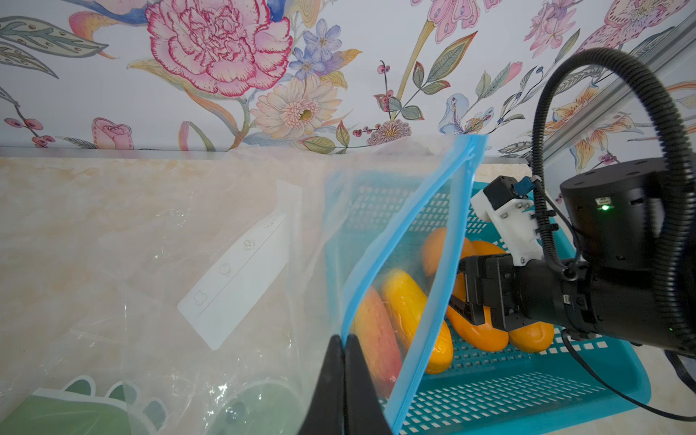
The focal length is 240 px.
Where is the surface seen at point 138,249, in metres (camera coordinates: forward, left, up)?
(0.294, 0.248, -0.042)

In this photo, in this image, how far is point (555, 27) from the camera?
37.9cm

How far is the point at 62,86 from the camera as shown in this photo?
0.288 meters

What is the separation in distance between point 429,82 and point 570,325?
357mm

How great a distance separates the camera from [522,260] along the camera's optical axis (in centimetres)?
22.6

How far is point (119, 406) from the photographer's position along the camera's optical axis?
0.732 ft

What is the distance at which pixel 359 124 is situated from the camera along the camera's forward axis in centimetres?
43.8

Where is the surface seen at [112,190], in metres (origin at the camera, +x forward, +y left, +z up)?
(0.321, 0.305, 0.026)

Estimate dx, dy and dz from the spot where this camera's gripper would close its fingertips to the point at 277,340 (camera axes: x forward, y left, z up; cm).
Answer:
(18.7, 7.8, -8.9)

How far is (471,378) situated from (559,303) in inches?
7.02

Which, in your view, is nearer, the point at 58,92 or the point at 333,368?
the point at 333,368

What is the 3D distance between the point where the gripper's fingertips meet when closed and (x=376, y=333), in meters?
0.170

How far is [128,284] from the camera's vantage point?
0.273 meters

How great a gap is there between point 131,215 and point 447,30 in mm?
483

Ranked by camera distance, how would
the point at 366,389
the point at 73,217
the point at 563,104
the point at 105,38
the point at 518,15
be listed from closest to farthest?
the point at 366,389
the point at 105,38
the point at 73,217
the point at 518,15
the point at 563,104

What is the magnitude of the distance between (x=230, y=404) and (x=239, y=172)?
11.10 inches

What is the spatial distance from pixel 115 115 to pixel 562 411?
59.8 centimetres

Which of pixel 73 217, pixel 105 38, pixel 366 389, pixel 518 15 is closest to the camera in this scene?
pixel 366 389

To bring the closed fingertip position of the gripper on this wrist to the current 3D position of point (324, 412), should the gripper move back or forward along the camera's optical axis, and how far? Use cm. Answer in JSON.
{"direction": "back", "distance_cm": 3.4}

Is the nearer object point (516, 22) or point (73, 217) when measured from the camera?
point (73, 217)

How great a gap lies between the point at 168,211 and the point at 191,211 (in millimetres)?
27

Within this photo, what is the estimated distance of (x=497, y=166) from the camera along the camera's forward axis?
0.583m

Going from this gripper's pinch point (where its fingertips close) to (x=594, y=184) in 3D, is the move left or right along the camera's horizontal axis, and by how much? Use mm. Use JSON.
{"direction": "right", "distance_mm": 157}

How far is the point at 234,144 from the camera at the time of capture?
1.344ft

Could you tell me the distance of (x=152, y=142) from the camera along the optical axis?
37.2cm

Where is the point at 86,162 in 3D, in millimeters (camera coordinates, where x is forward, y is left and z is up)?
(329, 349, 62)
